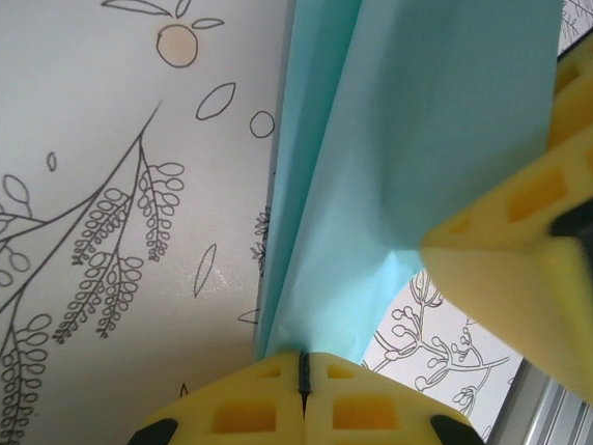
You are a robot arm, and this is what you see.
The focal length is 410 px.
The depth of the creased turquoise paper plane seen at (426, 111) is 8.9 centimeters.
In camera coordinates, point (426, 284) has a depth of 12.3 centimeters.
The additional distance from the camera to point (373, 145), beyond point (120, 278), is 2.1 centimeters.
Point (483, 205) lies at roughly 7.3 centimeters from the camera.
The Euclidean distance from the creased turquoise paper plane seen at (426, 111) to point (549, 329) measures 5.0 centimeters.
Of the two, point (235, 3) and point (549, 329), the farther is point (235, 3).
